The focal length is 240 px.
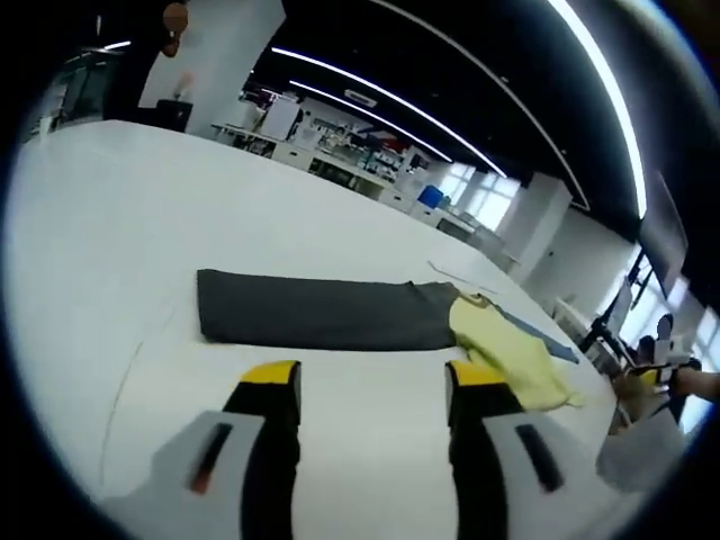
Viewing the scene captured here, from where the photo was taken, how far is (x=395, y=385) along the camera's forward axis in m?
0.202

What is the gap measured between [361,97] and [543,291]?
6.632m

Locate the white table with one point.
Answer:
(101,236)

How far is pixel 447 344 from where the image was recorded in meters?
0.293

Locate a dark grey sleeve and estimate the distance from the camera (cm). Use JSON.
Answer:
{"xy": [321, 313], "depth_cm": 24.4}

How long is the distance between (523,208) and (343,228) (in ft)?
16.307

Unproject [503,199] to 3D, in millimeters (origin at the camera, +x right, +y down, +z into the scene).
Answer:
(3258, -1576, 5008)

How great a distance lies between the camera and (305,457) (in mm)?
109

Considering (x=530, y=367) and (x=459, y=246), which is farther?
(x=459, y=246)

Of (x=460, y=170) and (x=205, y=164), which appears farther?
(x=460, y=170)

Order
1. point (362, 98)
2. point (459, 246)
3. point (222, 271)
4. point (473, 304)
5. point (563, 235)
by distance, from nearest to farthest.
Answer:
point (222, 271) < point (473, 304) < point (459, 246) < point (563, 235) < point (362, 98)

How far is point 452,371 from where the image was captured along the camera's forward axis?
104 millimetres

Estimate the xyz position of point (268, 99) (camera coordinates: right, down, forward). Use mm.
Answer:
(-2133, -3438, 3739)

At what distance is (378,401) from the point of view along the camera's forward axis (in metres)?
0.178

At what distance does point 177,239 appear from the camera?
0.217m

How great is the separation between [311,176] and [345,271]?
2.449 ft

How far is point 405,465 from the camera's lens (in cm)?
12.8

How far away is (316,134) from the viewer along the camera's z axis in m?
2.066

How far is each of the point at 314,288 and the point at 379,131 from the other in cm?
671.5
